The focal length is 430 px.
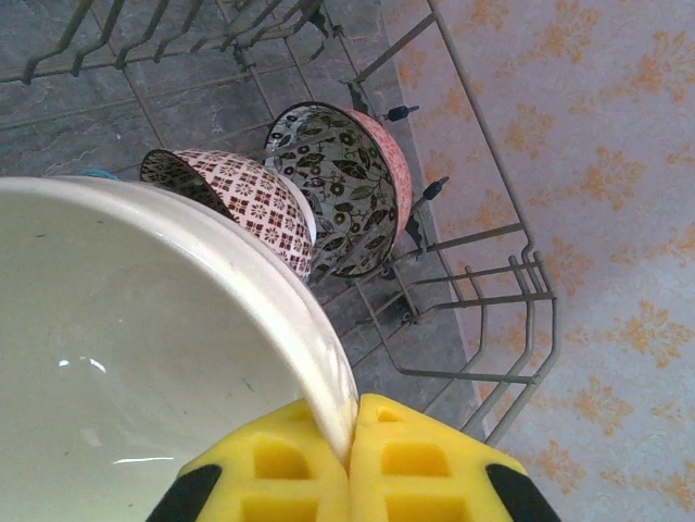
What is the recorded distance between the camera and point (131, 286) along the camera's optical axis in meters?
0.113

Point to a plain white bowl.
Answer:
(131, 347)

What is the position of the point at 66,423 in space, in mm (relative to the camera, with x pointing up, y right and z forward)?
(-48, -82, 121)

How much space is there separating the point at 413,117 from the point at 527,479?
1.757 feet

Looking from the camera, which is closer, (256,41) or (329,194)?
(329,194)

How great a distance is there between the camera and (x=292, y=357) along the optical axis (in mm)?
66

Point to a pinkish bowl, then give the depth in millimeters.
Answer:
(394,163), 242 millimeters

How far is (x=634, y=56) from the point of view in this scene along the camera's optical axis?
351 millimetres

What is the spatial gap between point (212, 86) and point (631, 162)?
361mm

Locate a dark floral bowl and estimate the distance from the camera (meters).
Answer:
(336, 185), 0.269 meters

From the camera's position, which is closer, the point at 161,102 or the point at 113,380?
the point at 113,380

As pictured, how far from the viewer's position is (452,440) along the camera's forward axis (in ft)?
0.231

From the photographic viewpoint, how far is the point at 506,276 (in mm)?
477

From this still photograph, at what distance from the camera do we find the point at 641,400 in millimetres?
387

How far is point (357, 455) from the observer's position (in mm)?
66

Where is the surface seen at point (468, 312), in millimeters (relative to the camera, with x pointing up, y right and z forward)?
(-68, 144, 524)

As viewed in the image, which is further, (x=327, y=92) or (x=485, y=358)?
(x=485, y=358)

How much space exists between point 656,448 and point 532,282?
0.601 ft

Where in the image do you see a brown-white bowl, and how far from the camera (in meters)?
[243, 197], 0.198 meters

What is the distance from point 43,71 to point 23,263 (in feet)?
0.820

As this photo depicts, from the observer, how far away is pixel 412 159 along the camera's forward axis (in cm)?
46.7
